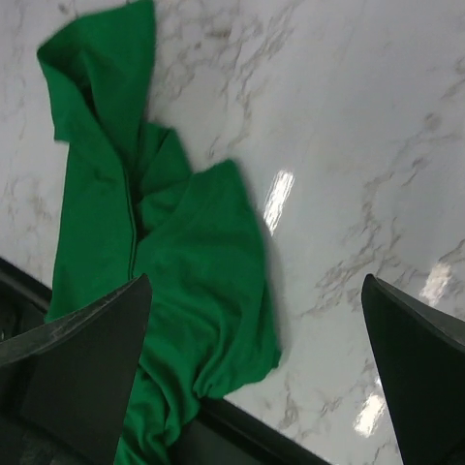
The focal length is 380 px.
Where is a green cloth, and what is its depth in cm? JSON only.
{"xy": [139, 215], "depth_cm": 33.1}
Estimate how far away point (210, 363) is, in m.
0.308
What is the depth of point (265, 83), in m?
0.315
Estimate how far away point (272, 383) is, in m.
0.327
